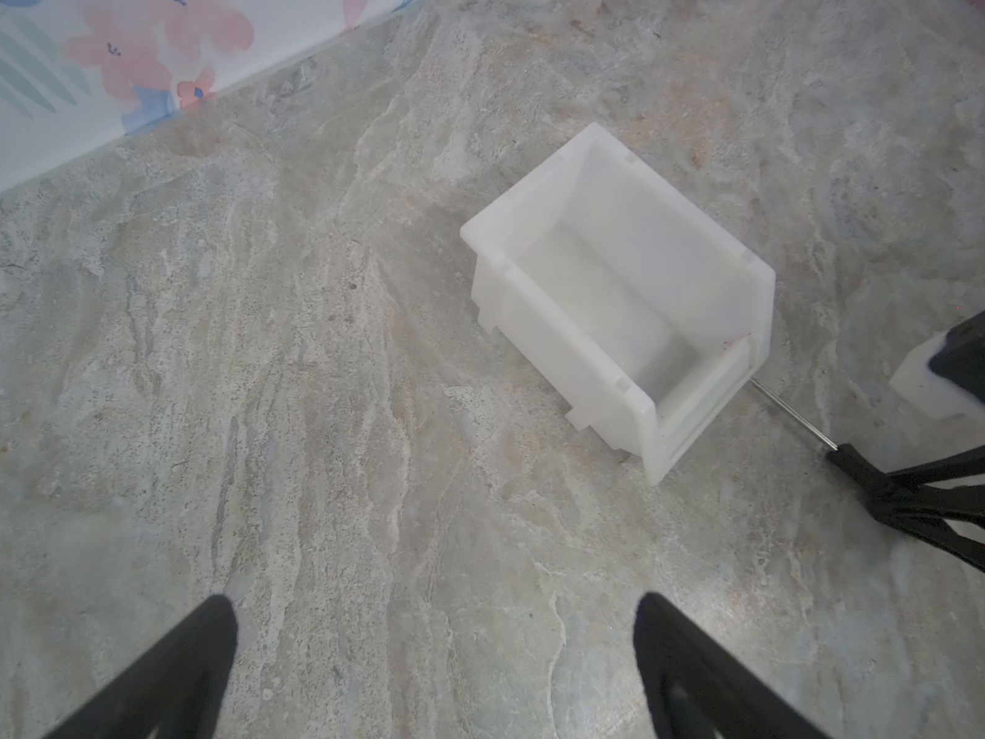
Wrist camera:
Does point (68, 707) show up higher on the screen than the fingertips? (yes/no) No.
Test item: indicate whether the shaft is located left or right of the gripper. Right, judging by the image.
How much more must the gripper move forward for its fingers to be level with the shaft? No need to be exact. 7 inches or so.
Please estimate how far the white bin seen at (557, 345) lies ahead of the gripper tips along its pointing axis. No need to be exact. 6 inches from the fingertips.
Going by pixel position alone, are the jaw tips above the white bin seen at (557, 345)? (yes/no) No.
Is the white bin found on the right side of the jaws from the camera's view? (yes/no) yes
